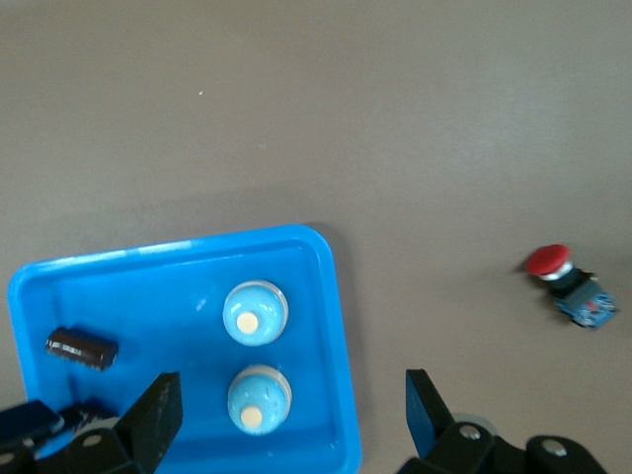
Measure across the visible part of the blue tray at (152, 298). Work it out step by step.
True span ≈ 31.6 cm
Edge pixels: (26, 392), (345, 345)
Apparent span = √((345 - 26)² + (392 - 345)²) = 322 px
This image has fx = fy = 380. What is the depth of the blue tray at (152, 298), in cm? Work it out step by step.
Depth = focal length × true span / apparent span = 380 × 31.6 / 322 = 37.3 cm
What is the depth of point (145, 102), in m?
0.381
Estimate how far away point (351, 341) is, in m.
0.389
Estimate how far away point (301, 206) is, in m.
0.380
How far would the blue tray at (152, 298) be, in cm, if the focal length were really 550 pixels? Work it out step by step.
Depth = focal length × true span / apparent span = 550 × 31.6 / 322 = 54.0 cm
